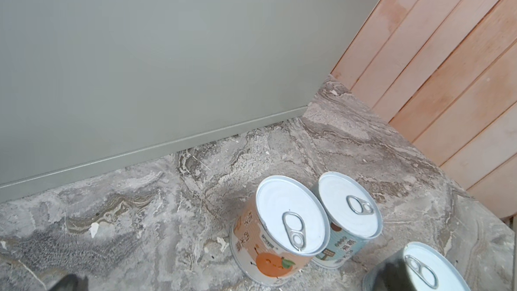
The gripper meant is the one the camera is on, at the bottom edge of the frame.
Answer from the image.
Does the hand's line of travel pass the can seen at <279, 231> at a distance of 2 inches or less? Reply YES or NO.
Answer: NO
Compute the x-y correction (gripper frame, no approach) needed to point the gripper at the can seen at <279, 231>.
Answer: right: 1.9 inches / down: 4.0 inches
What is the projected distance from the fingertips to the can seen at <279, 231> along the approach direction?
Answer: about 4.7 inches
